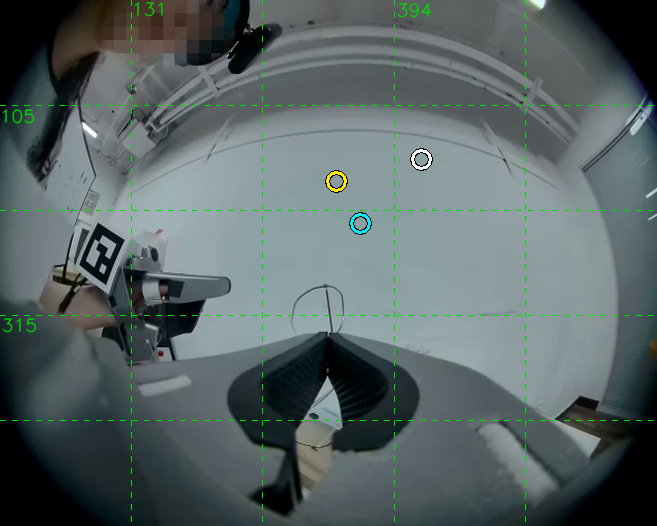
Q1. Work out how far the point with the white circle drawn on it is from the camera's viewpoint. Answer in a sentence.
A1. From where the picture was taken, the point with the white circle drawn on it is about 69.7 centimeters away.

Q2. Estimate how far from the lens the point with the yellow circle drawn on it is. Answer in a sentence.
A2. The depth at the point with the yellow circle drawn on it is 72.8 centimeters.

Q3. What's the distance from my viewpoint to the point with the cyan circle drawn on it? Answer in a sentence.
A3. The point with the cyan circle drawn on it is at a depth of 65.5 centimeters.

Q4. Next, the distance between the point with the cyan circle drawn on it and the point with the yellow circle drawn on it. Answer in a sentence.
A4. The Euclidean distance from the point with the cyan circle drawn on it to the point with the yellow circle drawn on it measures 26.7 centimeters.

